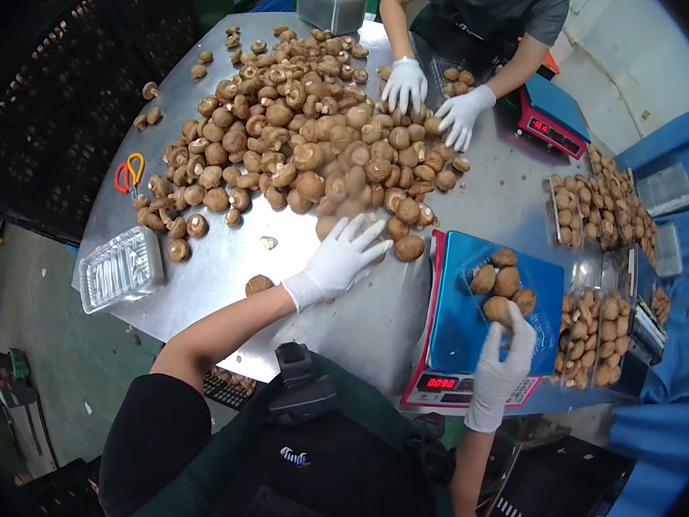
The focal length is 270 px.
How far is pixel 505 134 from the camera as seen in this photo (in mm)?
582

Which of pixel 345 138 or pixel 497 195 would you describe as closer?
pixel 345 138

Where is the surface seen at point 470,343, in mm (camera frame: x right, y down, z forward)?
(196, 134, 365)

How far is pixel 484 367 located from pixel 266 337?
1.173 feet

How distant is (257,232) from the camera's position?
48.4cm

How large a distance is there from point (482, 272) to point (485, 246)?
6.8 centimetres

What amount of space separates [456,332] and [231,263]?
16.26 inches

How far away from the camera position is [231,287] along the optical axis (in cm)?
46.2

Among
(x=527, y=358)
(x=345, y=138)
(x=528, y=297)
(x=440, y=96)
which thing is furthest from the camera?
(x=440, y=96)

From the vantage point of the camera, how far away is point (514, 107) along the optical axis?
591mm

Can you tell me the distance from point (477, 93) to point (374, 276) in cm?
49.7

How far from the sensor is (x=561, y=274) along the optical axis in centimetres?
38.4

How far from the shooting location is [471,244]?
392 millimetres

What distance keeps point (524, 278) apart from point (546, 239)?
0.935 ft

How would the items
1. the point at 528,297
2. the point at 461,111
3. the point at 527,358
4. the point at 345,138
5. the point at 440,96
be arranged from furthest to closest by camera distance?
the point at 440,96 → the point at 461,111 → the point at 345,138 → the point at 528,297 → the point at 527,358

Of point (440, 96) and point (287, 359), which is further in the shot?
point (440, 96)

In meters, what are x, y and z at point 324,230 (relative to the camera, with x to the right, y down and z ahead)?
(-0.037, -0.050, 0.477)

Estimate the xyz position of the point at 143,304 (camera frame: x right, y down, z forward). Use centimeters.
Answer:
(-42.4, 9.4, 43.0)

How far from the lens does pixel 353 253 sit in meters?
0.42

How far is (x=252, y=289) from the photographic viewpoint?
42.7cm

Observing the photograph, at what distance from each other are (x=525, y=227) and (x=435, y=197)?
25.5 cm

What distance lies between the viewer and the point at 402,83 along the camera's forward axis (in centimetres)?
48.2
